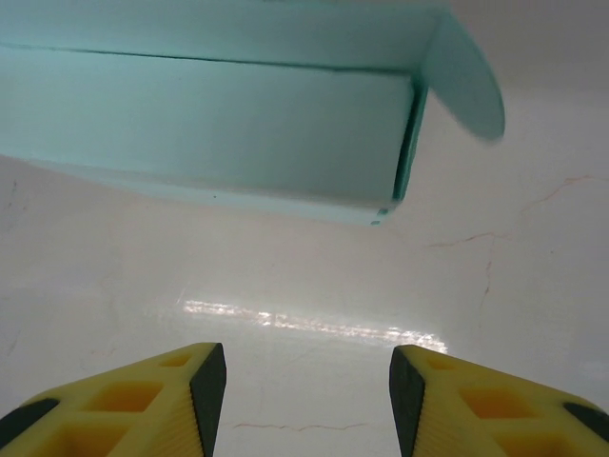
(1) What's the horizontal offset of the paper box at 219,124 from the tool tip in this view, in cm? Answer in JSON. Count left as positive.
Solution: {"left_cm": 2.9}
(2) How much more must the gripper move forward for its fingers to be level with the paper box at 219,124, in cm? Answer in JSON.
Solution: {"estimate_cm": 5.5}
